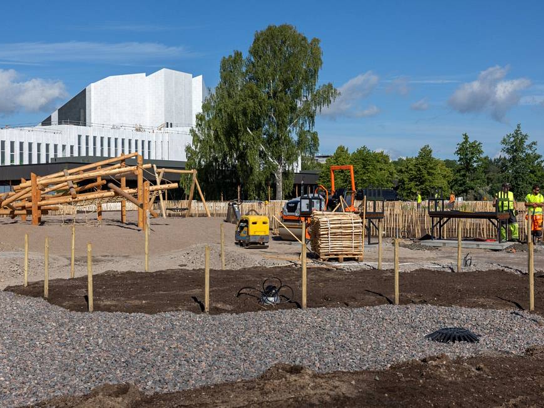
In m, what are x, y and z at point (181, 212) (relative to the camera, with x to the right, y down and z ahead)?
(-6.47, 0.60, 46.74)

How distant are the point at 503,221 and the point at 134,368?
22.5 meters

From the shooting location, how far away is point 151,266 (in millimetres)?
18976

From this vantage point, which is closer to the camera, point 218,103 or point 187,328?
point 187,328

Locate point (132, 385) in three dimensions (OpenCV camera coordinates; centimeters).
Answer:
(-152, 198, 714)

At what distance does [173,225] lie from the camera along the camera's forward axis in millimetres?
33950

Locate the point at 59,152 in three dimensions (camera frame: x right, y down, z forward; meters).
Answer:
(-25.67, -6.25, 79.08)

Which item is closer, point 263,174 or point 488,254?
point 488,254

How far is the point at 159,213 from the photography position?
46.5 metres

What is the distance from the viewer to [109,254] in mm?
23811

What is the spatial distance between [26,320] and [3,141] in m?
68.8

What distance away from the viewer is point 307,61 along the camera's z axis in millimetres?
48863

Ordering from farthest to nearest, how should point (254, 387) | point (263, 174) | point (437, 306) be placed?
point (263, 174), point (437, 306), point (254, 387)

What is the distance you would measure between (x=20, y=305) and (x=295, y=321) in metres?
5.25

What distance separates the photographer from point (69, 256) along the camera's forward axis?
72.9 ft

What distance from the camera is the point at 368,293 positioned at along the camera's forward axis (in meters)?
13.5

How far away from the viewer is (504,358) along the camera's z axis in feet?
28.1

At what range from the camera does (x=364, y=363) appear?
8263mm

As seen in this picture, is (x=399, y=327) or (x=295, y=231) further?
(x=295, y=231)

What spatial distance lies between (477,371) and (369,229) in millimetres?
19092

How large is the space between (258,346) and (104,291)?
5796 mm

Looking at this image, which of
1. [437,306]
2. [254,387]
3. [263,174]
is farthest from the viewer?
[263,174]

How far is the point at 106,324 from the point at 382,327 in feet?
14.1
